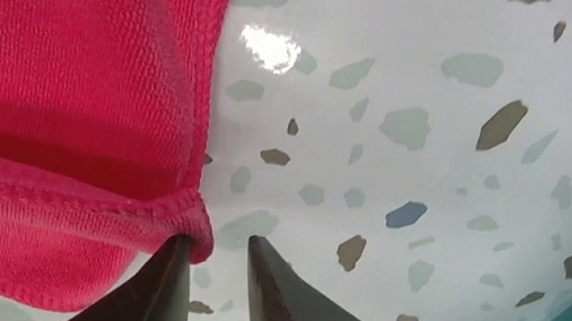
### Looking at the gripper, is the pink towel at pixel (5,25) off to its left or its right?
left

### What forward advance puts the fingertips level with the pink towel at pixel (5,25)? Give it in mm. No need to be exact. Number only.
35

